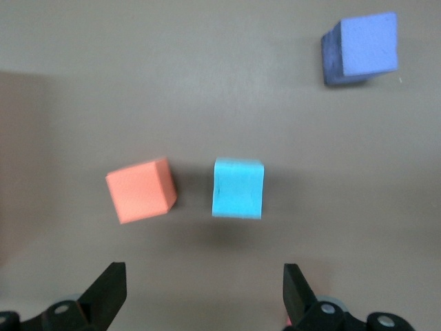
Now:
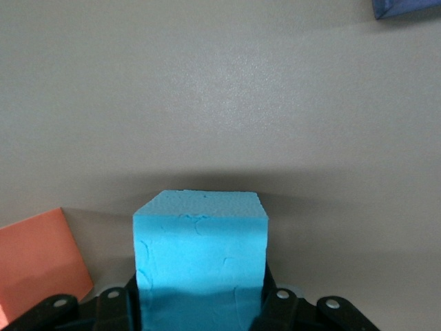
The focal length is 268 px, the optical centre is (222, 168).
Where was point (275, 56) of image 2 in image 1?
[276, 96]
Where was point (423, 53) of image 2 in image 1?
[343, 102]
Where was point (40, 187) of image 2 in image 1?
[157, 146]
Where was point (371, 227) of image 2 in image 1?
[312, 179]
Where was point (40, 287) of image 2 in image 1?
[167, 189]
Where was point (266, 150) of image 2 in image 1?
[267, 139]
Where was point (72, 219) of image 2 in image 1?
[170, 163]
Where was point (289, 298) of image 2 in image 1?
on the gripper
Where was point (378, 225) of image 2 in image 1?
[316, 179]
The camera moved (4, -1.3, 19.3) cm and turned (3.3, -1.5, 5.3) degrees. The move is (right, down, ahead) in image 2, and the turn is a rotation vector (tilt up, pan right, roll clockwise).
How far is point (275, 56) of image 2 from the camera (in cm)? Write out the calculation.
In image 1: (276, 96)
Lens distortion: small
With the camera's turn undone = (276, 96) rotated by (-3.3, 1.5, -5.3) degrees = (276, 107)
Shift in y = 107 - 56 = 51 px
Pixels from centre = 107 - 168 = -61 px
Depth = (focal length * move down - pixels from centre * move ahead) / shift = (268 * (-1.3) - (-61) * 19.3) / 51 = (-348.4 - (-1177.3)) / 51 = 828.9 / 51 = 16.3 cm
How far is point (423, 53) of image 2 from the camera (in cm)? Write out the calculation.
In image 1: (343, 102)
Lens distortion: small
With the camera's turn undone = (343, 102) rotated by (-3.3, 1.5, -5.3) degrees = (344, 106)
Shift in x = 344 - 423 = -79 px
Pixels from centre = 344 - 222 = 122 px
Depth = (focal length * move right - pixels from centre * move ahead) / shift = (268 * 4 - 122 * 19.3) / (-79) = (1072 - 2354.6) / (-79) = -1282.6 / (-79) = 16.2 cm
